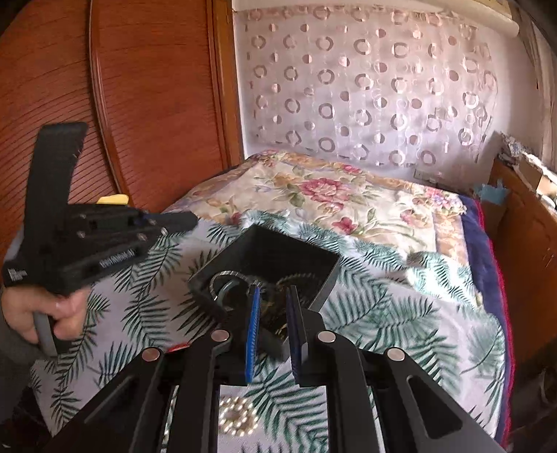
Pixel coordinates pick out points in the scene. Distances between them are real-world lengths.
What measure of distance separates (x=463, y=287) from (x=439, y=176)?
4.780ft

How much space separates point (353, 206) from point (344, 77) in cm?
131.3

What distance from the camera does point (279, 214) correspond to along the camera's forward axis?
904 millimetres

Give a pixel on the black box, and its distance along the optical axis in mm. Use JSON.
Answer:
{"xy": [270, 261], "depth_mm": 310}

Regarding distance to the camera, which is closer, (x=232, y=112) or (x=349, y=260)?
(x=349, y=260)

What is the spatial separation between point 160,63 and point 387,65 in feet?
5.289

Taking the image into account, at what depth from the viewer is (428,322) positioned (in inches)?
8.63

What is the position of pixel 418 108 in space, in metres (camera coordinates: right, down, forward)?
(1.137, -0.968, 1.385)

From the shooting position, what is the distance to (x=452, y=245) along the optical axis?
716 millimetres

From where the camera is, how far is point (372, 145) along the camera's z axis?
176.8 centimetres

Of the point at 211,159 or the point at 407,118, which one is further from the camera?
the point at 407,118

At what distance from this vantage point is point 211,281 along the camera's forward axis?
257mm

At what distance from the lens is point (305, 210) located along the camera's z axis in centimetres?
93.6

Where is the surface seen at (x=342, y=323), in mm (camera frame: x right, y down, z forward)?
(76, 112, 238)

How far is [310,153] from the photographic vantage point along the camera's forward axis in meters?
2.080

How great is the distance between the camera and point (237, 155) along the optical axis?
2187 millimetres

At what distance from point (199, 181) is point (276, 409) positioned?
1.234 meters

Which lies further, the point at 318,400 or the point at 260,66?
the point at 260,66
